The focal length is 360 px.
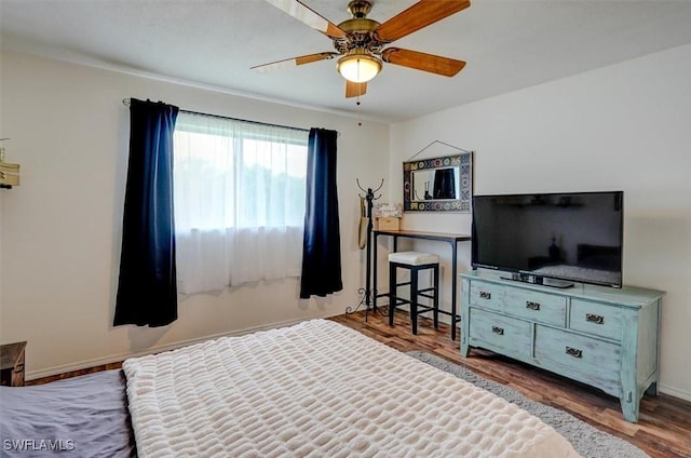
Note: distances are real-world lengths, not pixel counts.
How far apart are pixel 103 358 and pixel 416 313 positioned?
2.86 meters

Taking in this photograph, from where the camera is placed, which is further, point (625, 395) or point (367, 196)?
point (367, 196)

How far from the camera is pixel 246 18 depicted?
85.3 inches

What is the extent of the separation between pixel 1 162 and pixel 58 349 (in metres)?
1.45

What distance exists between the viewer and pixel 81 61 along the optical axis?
2799mm

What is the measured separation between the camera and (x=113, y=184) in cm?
302

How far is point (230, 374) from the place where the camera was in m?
1.56

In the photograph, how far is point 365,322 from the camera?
4.17 meters

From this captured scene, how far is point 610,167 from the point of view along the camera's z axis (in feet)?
9.33

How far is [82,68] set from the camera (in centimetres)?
285

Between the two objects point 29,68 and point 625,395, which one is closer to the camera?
point 625,395

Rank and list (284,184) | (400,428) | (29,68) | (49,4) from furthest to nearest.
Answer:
(284,184) → (29,68) → (49,4) → (400,428)

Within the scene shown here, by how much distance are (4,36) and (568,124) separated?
13.9ft

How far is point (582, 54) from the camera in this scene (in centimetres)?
262

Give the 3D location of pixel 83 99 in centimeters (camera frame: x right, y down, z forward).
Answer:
(-207, -102, 287)

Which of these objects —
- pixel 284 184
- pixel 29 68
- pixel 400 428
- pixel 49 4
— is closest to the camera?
pixel 400 428

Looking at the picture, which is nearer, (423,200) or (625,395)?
(625,395)

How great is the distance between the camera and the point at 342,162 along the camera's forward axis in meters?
4.39

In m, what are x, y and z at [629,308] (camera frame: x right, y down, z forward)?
(1.77, 0.49, 2.25)

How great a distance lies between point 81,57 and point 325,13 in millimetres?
1998

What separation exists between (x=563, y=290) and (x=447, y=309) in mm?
1637

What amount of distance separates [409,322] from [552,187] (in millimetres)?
2070

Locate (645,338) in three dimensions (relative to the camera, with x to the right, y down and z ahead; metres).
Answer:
(1.94, 0.71, 2.35)
